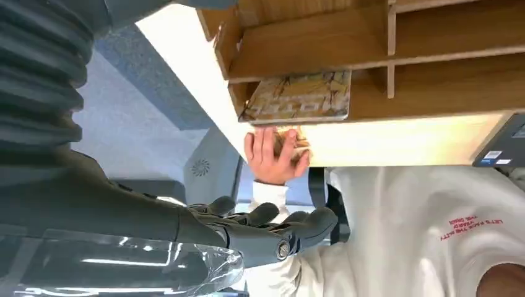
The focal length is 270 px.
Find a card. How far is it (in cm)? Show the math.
Location: (299, 98)
Edge pixels: (245, 104), (349, 94)
Apparent size = sqrt((349 - 245)^2 + (104 - 94)^2) = 104 px
Real size: about 5.6 cm
Distance from the camera = focal length * real size / apparent size = 270 * 5.6 / 104 = 14.5 cm
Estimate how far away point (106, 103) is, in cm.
170.1
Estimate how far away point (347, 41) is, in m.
0.164
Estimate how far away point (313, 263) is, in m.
0.620
